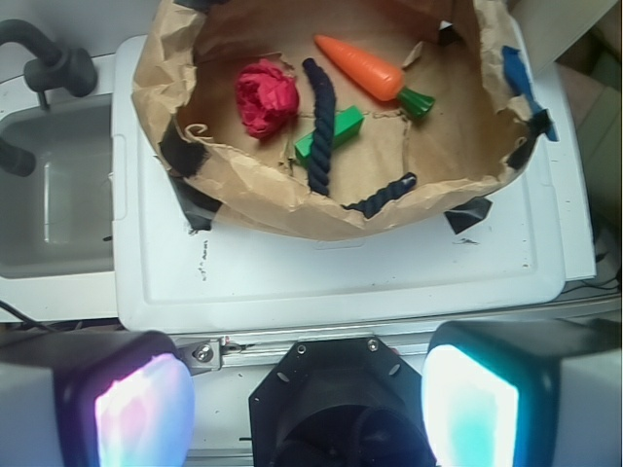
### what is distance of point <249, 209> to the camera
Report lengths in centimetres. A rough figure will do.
Seen from the camera, point <249, 209> lies at a depth of 19cm.

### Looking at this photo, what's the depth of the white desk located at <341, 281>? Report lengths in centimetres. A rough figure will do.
The camera sees the white desk located at <341, 281> at a depth of 28cm.

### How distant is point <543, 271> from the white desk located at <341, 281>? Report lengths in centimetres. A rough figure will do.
The straight-line distance between the white desk located at <341, 281> and point <543, 271> is 19cm.

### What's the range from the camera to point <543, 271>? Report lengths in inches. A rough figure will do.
Point <543, 271> has a depth from the camera of 11in.

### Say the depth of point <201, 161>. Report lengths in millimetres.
The range from the camera to point <201, 161> is 173mm.

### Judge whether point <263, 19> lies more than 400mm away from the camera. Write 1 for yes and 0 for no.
0

